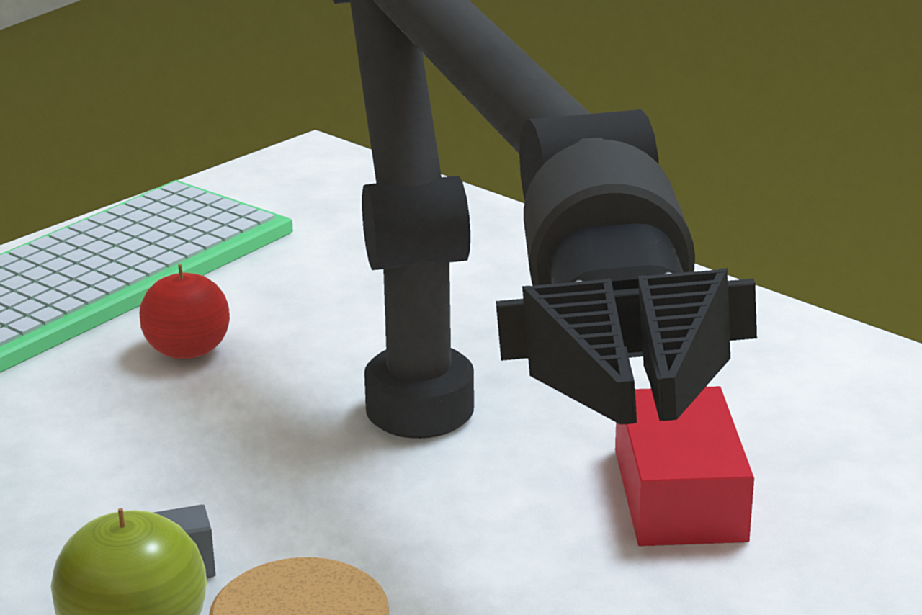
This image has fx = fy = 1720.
need distance the keyboard at (119, 262) to the box at (686, 473)
Use inches. Roughly is fine. Answer in JSON.
Answer: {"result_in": 20}
How much distance separates the camera from the box at (686, 473)? Use inches. Roughly is fine. Answer in JSON.
Answer: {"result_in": 37}
What's the camera depth reading for the keyboard at (119, 262)? Use inches. Roughly is fine. Answer in JSON.
Answer: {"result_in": 50}
What distance is the spot at (117, 147) from the camera at? Use inches. Roughly is fine. Answer in JSON.
Answer: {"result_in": 141}
Can you see whether the spot at (537, 348) or the spot at (568, 153) is farther from the camera? Answer in JSON.
Answer: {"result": "spot at (568, 153)"}
What's the range from the camera to the spot at (94, 302)? Use inches. Roughly is fine. Answer in JSON.
Answer: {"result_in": 48}
Looking at this photo, what's the depth of the spot at (806, 560)? Use inches. Roughly is fine. Answer in JSON.
Answer: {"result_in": 37}
